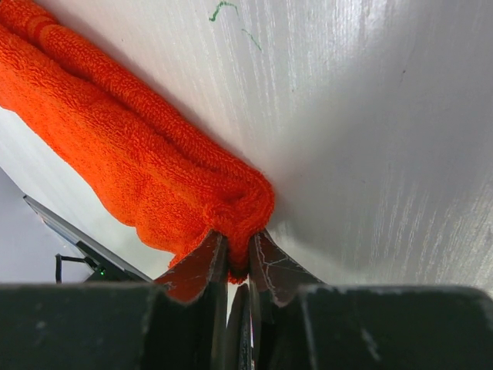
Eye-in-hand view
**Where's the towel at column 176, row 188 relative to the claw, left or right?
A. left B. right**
A. left

